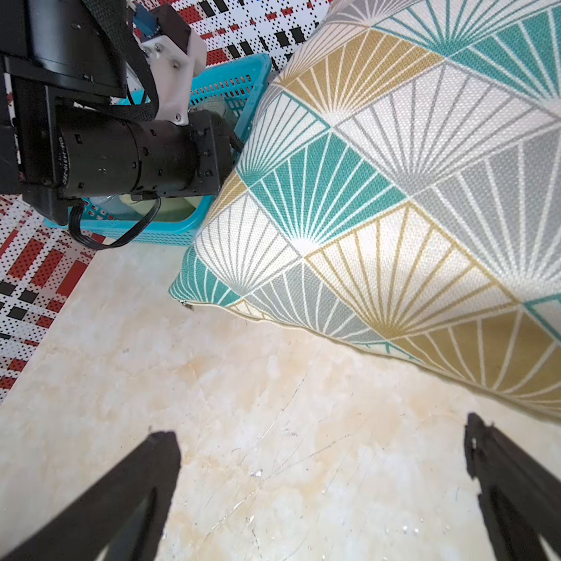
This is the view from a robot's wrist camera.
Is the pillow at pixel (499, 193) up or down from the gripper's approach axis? Move up.
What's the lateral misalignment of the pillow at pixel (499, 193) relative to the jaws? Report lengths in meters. 0.087 m right, approximately.
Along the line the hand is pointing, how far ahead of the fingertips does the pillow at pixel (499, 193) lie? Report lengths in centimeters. Something like 9.2 cm.
